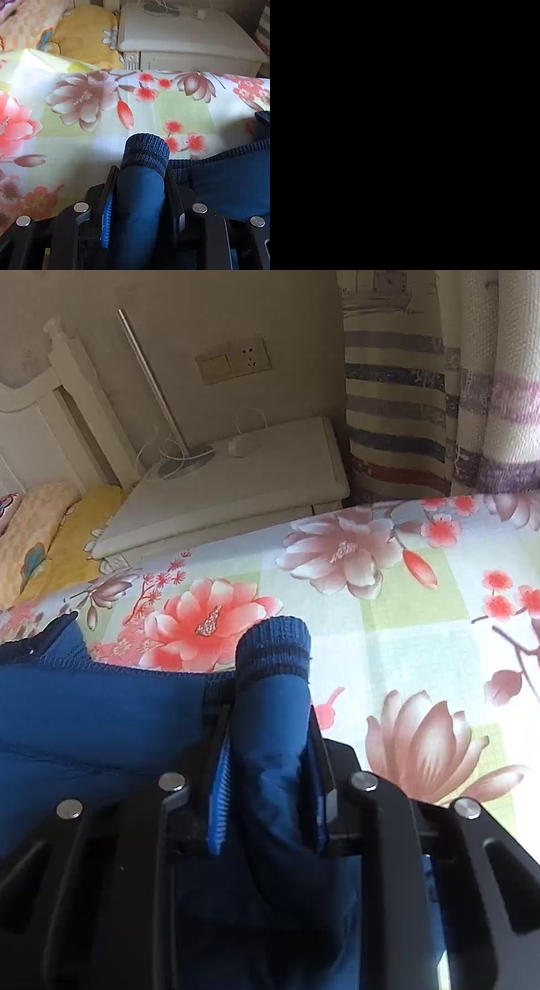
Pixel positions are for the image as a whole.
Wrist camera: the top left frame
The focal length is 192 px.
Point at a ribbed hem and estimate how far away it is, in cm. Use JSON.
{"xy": [145, 149], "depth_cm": 11.1}
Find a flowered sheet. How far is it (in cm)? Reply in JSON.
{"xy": [15, 137], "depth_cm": 15.4}
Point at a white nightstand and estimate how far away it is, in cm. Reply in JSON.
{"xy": [186, 34], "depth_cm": 57.4}
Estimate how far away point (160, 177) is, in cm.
10.1
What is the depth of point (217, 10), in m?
0.77
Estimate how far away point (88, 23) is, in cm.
59.3
